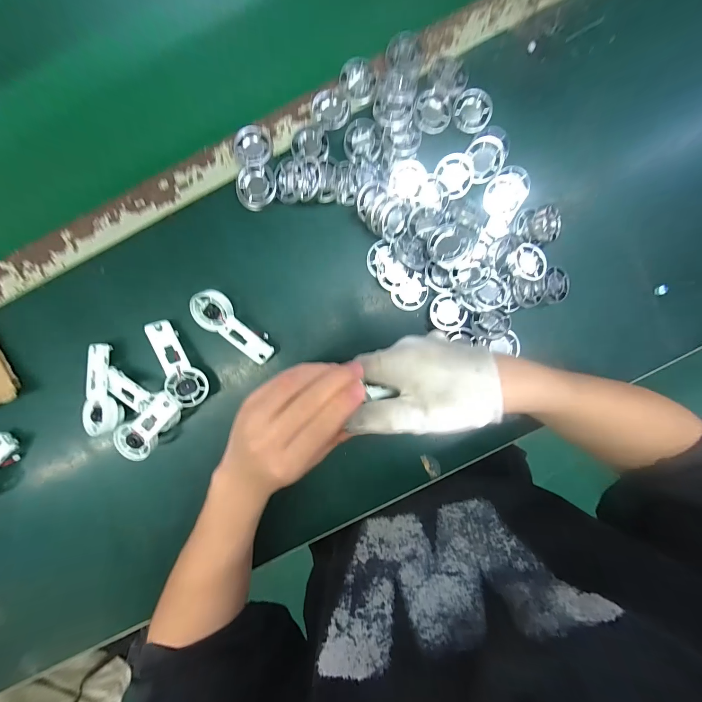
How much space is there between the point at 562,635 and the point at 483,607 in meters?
0.076

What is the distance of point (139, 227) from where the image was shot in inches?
13.35

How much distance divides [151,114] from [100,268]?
0.612 ft

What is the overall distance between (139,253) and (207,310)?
0.366 feet

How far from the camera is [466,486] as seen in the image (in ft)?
1.580

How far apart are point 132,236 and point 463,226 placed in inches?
13.87

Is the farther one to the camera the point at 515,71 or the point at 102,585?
the point at 102,585

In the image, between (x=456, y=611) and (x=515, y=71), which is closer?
(x=456, y=611)

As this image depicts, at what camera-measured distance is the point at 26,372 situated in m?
0.352

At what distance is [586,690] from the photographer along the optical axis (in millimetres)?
189

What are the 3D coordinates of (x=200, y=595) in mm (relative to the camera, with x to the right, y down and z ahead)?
(-143, 232, 294)

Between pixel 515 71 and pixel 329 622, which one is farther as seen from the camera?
pixel 515 71

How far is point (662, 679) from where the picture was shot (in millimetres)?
184

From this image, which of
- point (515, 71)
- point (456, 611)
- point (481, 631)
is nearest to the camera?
point (481, 631)

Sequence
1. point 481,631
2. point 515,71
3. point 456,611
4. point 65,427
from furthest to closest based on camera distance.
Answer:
point 65,427, point 515,71, point 456,611, point 481,631

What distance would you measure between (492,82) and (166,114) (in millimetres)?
360

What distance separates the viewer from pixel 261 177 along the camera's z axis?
0.310m

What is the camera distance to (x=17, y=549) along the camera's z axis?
1.228ft

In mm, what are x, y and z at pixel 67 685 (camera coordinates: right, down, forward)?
(-488, 575, 534)

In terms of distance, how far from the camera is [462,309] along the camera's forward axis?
1.080ft

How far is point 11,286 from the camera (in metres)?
0.342

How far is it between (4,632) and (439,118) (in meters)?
0.781

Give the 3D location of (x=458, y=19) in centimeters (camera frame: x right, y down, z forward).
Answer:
(11.1, -34.3, 32.2)
